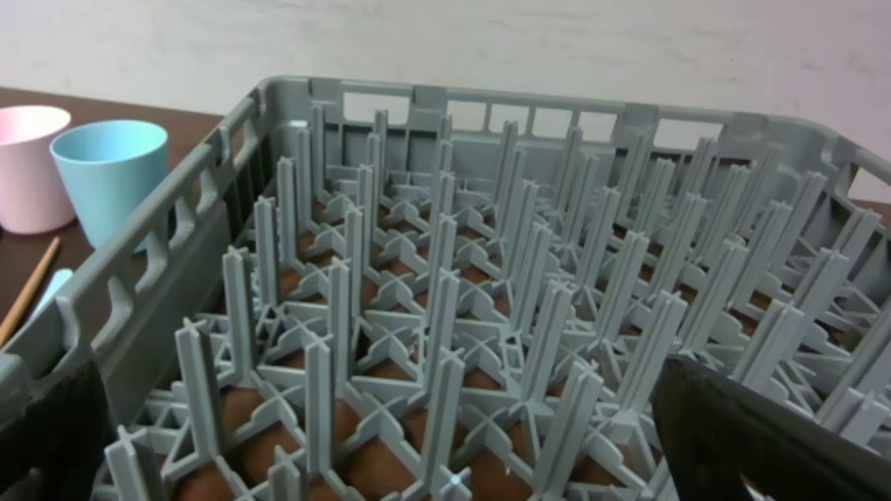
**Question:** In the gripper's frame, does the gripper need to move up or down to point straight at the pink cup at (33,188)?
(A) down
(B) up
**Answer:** (A) down

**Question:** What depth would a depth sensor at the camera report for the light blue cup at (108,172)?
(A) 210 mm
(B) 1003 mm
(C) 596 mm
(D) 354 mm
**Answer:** (D) 354 mm

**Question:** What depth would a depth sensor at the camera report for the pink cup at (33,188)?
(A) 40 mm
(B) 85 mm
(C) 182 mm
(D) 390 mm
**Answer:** (D) 390 mm

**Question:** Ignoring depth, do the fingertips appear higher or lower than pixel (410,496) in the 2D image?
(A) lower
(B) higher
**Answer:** (B) higher

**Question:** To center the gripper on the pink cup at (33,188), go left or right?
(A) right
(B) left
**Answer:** (B) left

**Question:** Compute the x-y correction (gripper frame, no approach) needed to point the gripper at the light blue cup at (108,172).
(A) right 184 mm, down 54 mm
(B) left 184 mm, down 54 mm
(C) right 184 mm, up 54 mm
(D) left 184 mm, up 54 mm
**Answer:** (B) left 184 mm, down 54 mm

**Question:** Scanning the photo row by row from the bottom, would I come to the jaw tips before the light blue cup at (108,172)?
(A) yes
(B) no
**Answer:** (A) yes

